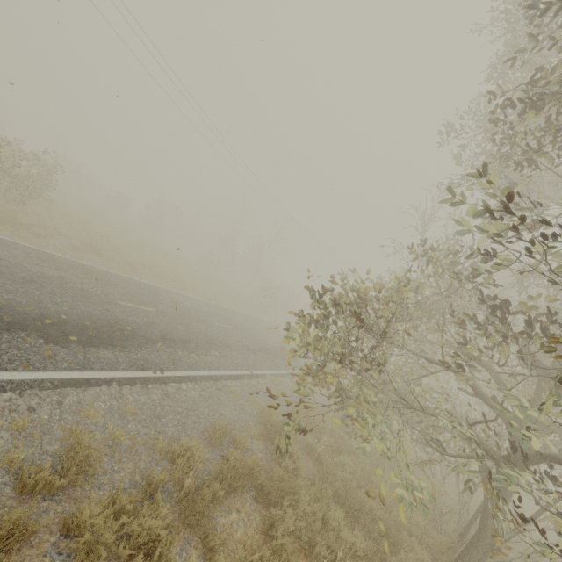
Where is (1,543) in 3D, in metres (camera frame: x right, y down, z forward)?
(-2.65, 2.49, 2.66)

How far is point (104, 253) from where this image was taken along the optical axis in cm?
1409

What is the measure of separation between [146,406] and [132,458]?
1430 mm

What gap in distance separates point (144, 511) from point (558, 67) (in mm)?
8125

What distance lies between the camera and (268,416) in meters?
7.94

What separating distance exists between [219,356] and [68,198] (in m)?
23.7

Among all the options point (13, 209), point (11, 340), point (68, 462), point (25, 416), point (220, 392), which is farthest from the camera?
point (13, 209)

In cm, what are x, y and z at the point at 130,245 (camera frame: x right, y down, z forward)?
(-1095, -259, 2044)

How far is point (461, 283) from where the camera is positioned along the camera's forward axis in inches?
227

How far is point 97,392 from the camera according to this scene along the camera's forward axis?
5.43 metres

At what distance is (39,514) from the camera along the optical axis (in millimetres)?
3229

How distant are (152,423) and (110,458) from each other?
1.20m

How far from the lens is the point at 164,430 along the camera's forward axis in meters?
5.56

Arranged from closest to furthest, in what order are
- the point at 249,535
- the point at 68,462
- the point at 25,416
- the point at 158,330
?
1. the point at 68,462
2. the point at 25,416
3. the point at 249,535
4. the point at 158,330

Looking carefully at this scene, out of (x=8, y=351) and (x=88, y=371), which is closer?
(x=8, y=351)

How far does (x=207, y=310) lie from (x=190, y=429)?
9.60 meters

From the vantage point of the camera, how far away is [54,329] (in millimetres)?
6105

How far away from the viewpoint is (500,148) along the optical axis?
5.71 meters

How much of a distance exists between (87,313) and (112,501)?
17.1 feet

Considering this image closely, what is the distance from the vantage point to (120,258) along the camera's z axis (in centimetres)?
1605

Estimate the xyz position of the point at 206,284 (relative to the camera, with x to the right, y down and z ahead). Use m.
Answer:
(-6.54, 0.27, 24.75)

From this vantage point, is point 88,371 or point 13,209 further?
point 13,209

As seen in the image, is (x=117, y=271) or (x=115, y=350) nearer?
(x=115, y=350)
